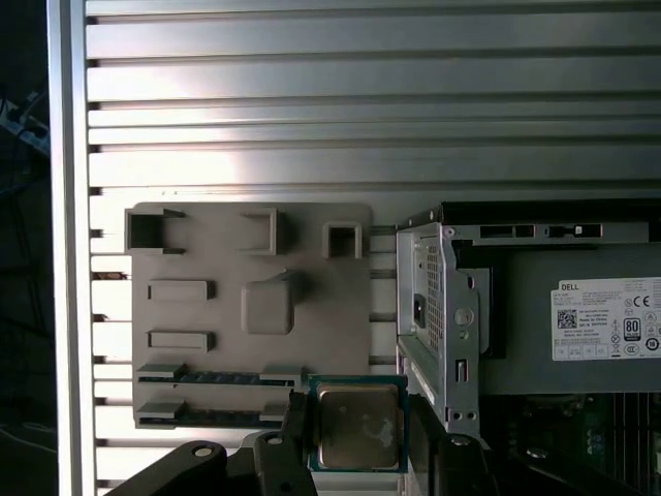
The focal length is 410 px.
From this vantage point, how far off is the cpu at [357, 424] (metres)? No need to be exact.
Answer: ~0.15 metres
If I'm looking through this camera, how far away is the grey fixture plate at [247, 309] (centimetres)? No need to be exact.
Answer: ~23 centimetres
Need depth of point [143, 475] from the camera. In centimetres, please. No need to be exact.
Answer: ~9 centimetres
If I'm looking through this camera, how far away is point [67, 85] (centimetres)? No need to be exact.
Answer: ~38 centimetres
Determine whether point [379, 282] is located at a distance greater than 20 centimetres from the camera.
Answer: Yes
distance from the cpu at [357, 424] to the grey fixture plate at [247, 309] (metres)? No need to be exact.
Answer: ~0.10 metres
